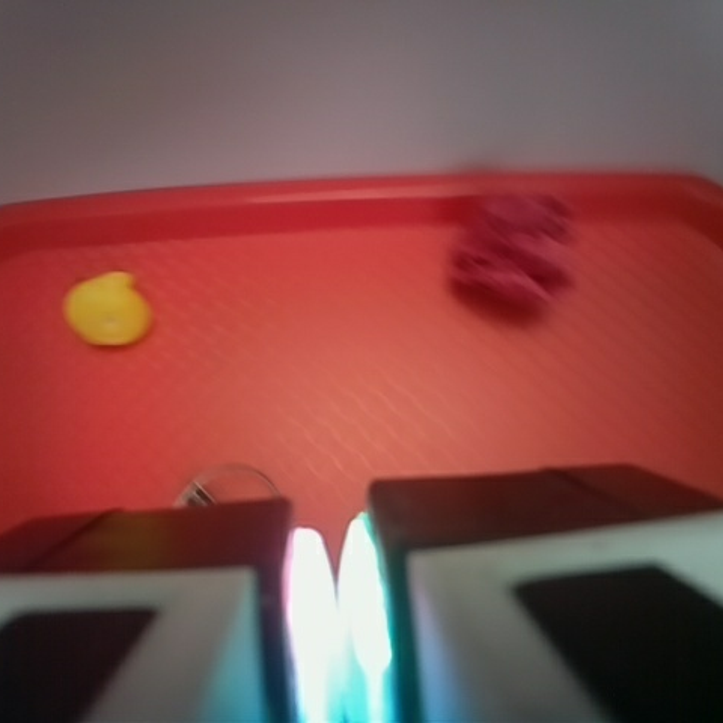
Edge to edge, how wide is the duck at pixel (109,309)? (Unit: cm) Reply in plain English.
The real width of the duck at pixel (109,309) is roughly 3.3 centimeters.

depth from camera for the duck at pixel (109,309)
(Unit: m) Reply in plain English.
In this image, the depth of the duck at pixel (109,309) is roughly 0.211 meters.

